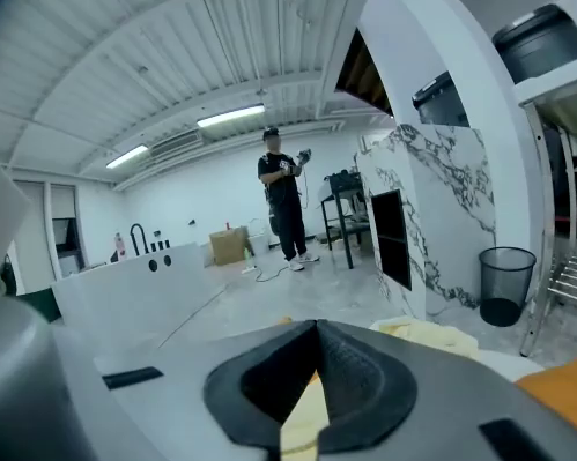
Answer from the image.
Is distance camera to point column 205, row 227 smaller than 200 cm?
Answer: No.
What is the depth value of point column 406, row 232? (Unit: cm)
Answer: 56.8 cm.
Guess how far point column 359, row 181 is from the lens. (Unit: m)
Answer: 1.456 m.
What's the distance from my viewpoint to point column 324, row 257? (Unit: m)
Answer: 2.207 m.
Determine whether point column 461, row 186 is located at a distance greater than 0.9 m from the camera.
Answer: No.
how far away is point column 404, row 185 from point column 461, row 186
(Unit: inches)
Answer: 9.7 in.
